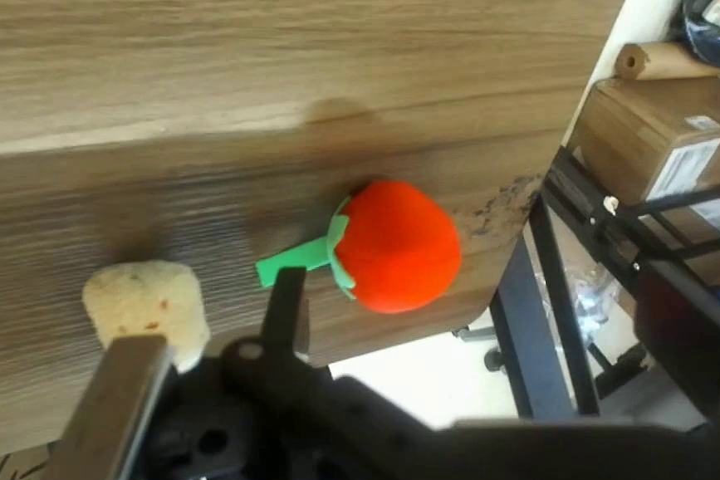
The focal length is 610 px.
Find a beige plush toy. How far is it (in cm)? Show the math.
Location: (141, 296)
Endpoints: (85, 286), (208, 326)
Size in pixels = √((208 - 85)² + (326 - 286)²) = 129 px
Real size ≈ 4.6 cm
Depth = focal length · real size / size in pixels = 610 · 4.6 / 129 = 21.8 cm
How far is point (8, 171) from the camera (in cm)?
18.2
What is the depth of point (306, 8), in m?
0.186
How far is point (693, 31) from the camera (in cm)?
124.9
